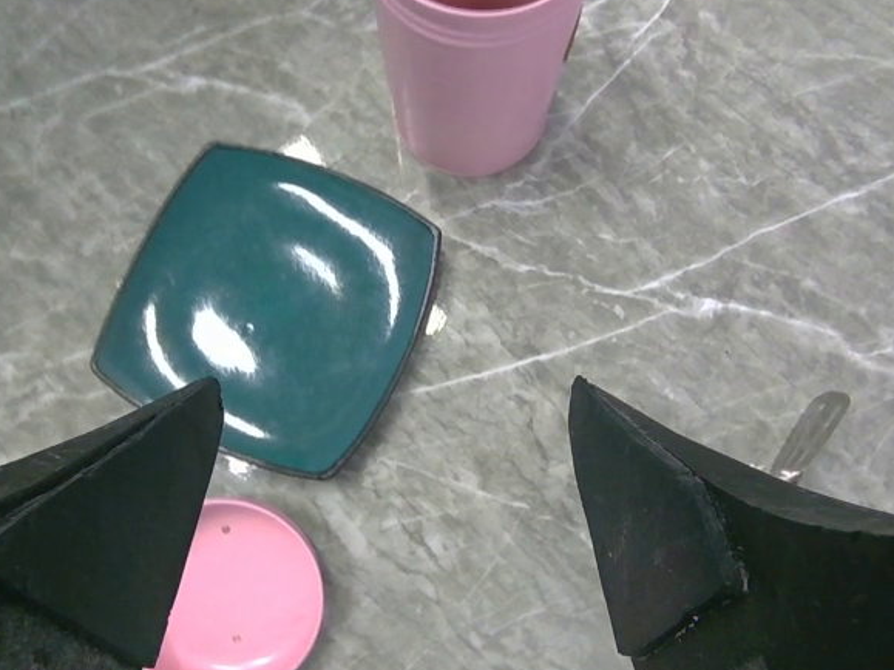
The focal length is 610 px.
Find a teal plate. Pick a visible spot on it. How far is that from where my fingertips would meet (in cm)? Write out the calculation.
Where the fingertips would meet: pixel (391, 395), depth ~ 14.9 cm
Teal plate: pixel (280, 277), depth ~ 38.3 cm
Ahead = object depth - fingertip depth = 38.3 - 14.9 = 23.4 cm
Right of the fingertips ~ -7.8 cm
Down from the fingertips ~ -4.5 cm
Distance = sqrt(ahead**2 + right**2 + down**2) = sqrt(23.4**2 + (-7.8)**2 + (-4.5)**2) = 25.1 cm
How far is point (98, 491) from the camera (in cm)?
9.4
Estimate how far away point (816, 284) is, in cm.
38.1
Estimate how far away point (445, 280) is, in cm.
39.4
